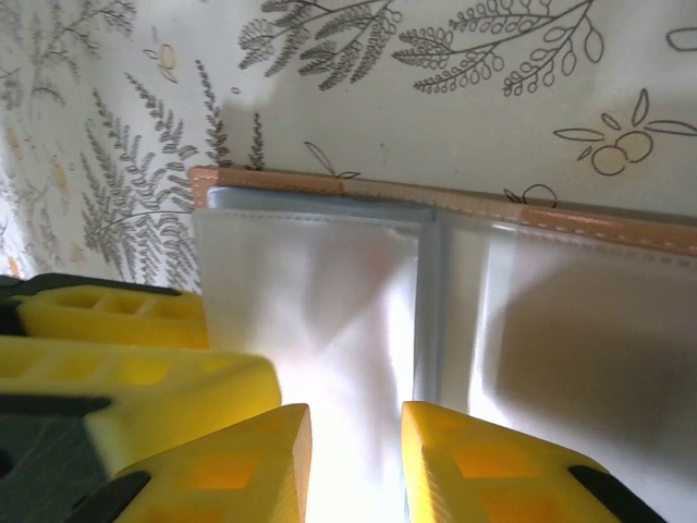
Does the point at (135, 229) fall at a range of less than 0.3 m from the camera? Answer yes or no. Yes.
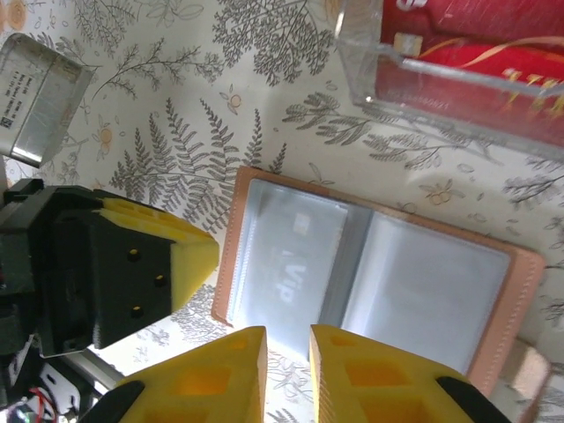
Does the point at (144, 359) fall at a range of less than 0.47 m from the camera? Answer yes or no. Yes.
